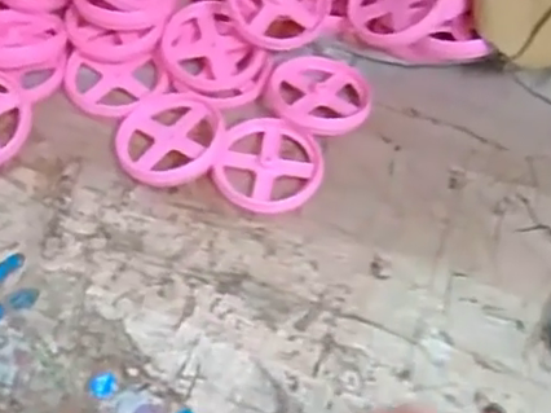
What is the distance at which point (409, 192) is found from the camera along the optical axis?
46.6cm

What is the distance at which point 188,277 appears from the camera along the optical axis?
0.42 metres

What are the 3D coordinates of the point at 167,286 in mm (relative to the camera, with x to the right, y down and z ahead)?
(-59, 43, 421)

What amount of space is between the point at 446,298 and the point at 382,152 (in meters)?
0.11

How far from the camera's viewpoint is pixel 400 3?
50.0cm

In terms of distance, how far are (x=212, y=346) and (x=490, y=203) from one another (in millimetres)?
188

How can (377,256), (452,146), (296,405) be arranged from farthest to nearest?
(452,146) → (377,256) → (296,405)

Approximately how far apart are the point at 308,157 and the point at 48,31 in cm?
19.4

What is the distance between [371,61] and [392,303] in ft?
0.59

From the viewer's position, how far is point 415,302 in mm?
421

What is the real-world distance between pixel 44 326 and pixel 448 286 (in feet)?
0.71

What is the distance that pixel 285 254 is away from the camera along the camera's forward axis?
435 mm

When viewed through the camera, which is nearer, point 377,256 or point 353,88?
point 377,256

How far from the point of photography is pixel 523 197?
466 millimetres

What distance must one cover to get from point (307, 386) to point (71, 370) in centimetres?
11.8

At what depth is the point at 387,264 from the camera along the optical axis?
0.43 m

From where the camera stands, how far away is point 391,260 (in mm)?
437

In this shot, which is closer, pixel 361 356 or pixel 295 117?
pixel 361 356

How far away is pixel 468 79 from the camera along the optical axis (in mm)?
521

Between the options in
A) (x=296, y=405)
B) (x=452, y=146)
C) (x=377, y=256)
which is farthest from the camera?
(x=452, y=146)

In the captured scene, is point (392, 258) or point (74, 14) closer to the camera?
point (392, 258)

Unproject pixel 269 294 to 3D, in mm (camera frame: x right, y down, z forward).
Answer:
(-3, 48, 421)

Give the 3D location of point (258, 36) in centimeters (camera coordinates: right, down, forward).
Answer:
(-1.1, -10.9, 49.4)
